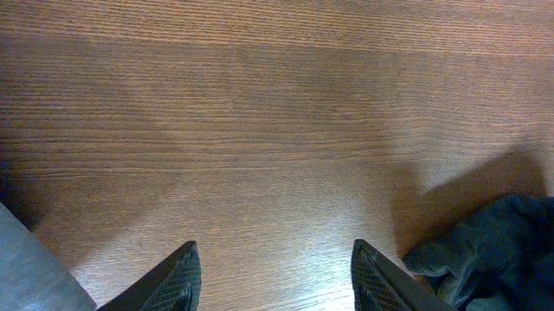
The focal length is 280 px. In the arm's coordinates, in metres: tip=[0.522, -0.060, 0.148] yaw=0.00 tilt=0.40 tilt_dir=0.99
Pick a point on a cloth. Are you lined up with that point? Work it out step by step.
Cloth: at (486, 266)
Spot straight below the gripper: (236, 172)
Offset right in the picture ≈ 0.256 m
Offset up in the picture ≈ -0.104 m
Picture right, in the arm's axes = (cos(yaw), sin(yaw)) = (cos(0.00), sin(0.00)) = (1.000, 0.000)
Picture up, in the arm's axes = (-sin(yaw), cos(yaw)) = (0.000, 1.000)
Move = offset right × picture right + offset up × picture up = 0.256 × (1.000, 0.000) + (-0.104) × (0.000, 1.000) = (0.256, -0.104) m
Goal = tip + move = (0.522, -0.060) + (0.256, -0.104) = (0.778, -0.164) m
Distance to move = √(0.256² + (-0.104)²) = 0.276 m
Lined up (within 0.02 m)? 0.276 ≥ 0.02, so no
